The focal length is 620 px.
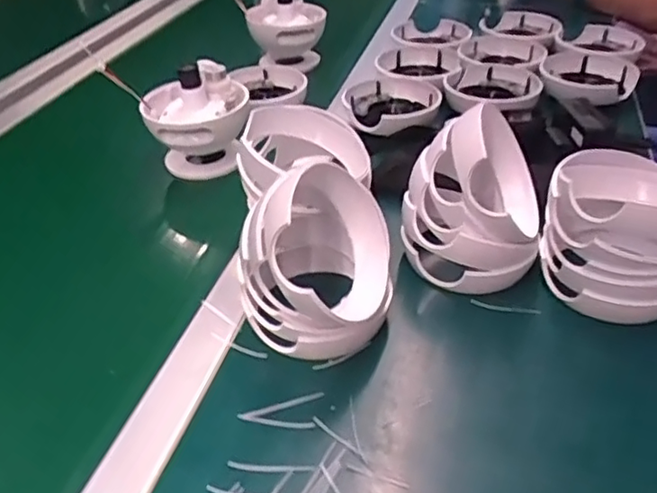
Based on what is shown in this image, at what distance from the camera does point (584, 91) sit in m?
0.77

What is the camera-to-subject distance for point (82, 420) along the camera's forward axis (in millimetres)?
904

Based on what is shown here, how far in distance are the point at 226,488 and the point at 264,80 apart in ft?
1.93

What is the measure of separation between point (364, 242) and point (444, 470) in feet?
0.58

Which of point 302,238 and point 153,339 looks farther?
point 153,339

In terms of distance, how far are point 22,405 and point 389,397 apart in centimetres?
64.5

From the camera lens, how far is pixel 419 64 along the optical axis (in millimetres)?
865

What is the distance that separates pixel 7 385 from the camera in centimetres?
85.2

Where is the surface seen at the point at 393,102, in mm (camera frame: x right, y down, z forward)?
(81, -180, 774)

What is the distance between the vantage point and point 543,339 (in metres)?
0.47

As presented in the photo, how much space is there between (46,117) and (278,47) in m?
0.35

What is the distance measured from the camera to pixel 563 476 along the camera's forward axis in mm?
374

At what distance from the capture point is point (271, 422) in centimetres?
41.8

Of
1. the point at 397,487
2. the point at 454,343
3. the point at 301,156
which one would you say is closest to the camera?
the point at 397,487

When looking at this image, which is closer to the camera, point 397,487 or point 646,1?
point 397,487

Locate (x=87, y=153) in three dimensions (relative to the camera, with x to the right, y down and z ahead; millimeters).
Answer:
(-291, -113, 750)

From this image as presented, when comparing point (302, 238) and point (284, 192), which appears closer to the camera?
point (284, 192)

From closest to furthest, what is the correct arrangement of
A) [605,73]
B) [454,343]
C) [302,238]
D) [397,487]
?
[397,487], [454,343], [302,238], [605,73]

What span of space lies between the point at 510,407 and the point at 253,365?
18.6 centimetres

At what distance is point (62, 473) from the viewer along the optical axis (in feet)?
2.92

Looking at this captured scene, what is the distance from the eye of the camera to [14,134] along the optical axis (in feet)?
2.40

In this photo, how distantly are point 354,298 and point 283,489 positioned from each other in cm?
15.5

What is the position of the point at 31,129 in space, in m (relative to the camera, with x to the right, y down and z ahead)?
(-0.348, -0.138, 0.727)
